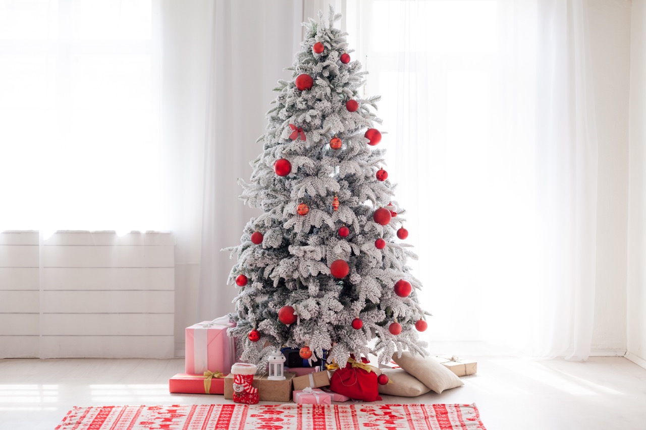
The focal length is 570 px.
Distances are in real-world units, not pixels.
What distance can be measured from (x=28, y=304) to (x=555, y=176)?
11.1ft

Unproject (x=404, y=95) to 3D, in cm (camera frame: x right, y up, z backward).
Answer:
(50, 74, -352)

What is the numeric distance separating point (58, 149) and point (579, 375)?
3358mm

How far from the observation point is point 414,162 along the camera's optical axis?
3.54m

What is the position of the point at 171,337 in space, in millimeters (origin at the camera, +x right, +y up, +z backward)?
(-949, -768, -3586)

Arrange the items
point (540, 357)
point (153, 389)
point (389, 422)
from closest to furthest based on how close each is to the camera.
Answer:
point (389, 422) → point (153, 389) → point (540, 357)

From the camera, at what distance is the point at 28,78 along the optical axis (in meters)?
3.58

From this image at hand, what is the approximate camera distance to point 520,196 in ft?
11.9

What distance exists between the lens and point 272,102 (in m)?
2.95

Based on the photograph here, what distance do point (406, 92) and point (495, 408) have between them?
1883 millimetres

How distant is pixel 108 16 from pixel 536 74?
8.87 feet

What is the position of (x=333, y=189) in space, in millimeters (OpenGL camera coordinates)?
(51, 119, -2711)

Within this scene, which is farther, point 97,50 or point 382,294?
point 97,50

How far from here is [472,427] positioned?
2408 mm

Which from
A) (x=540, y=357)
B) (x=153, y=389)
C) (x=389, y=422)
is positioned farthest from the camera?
(x=540, y=357)

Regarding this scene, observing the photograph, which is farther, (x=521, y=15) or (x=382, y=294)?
(x=521, y=15)

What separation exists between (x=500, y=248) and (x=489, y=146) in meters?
0.66

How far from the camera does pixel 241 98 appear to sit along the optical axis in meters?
3.54

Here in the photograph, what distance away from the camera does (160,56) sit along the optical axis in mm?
3570

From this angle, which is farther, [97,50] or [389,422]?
[97,50]

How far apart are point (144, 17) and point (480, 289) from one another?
2.73 m

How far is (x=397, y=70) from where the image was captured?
3.56 m

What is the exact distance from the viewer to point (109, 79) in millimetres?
3586
